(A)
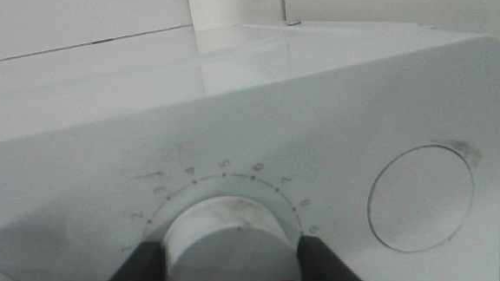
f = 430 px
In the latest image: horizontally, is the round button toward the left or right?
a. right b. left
a
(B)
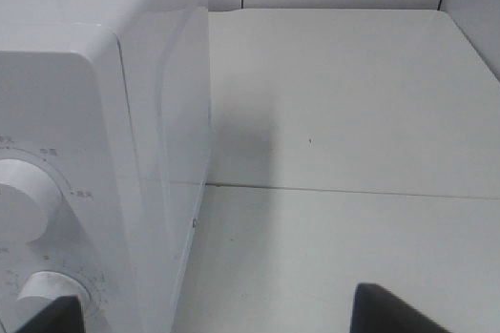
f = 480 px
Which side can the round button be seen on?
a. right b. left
b
